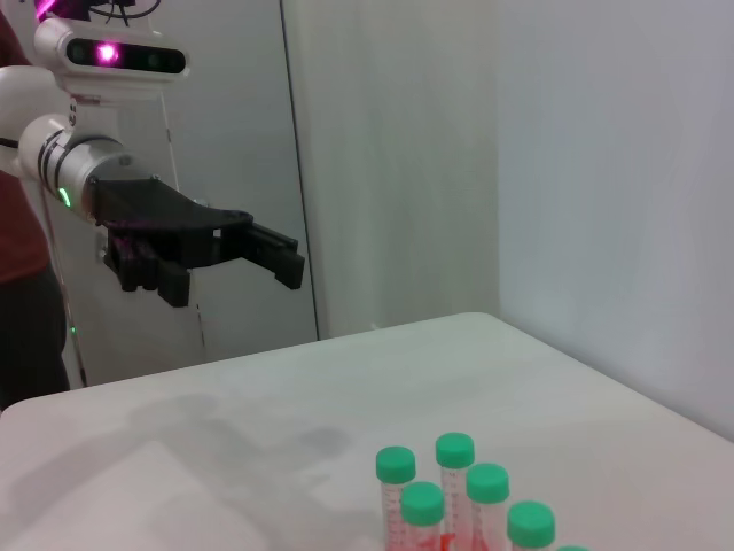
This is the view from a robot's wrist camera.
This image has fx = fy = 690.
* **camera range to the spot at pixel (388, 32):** 1.35 m
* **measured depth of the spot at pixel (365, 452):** 0.59 m
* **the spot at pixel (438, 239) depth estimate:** 1.30 m
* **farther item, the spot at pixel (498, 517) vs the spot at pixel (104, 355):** the spot at pixel (104, 355)
